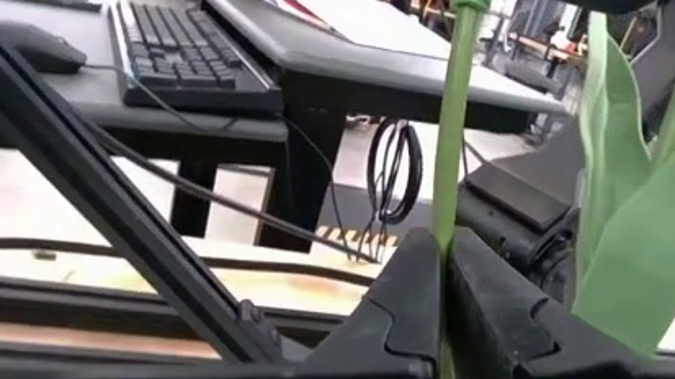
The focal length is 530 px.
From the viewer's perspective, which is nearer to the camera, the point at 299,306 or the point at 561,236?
the point at 561,236

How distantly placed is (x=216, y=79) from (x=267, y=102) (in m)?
0.056

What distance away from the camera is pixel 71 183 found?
0.820 feet

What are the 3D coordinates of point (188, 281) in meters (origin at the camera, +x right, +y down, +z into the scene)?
(-0.074, 0.046, 0.278)

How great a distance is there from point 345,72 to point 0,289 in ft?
1.232

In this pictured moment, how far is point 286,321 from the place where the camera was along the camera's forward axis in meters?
0.343

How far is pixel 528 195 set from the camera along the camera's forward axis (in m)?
0.324

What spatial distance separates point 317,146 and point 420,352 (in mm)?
546

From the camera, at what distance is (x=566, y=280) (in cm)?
29.9

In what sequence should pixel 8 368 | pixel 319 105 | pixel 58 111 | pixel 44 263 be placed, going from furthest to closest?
1. pixel 319 105
2. pixel 44 263
3. pixel 8 368
4. pixel 58 111

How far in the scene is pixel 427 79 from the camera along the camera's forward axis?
604mm

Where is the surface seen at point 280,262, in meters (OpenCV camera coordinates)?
(-0.042, 0.055, 0.410)

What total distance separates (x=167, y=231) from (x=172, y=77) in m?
0.296

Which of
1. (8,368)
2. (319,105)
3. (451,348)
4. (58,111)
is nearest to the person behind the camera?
(451,348)

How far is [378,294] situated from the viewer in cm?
7.5

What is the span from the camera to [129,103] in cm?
51.3

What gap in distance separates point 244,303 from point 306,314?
0.064 meters

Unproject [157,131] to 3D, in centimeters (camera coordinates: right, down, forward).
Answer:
(-17.1, -5.6, 52.5)

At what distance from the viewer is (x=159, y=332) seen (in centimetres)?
32.6

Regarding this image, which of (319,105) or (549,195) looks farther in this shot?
(319,105)

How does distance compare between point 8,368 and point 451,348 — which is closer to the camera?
point 451,348

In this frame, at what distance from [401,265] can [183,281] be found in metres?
0.214

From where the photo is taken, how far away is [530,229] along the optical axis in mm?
309
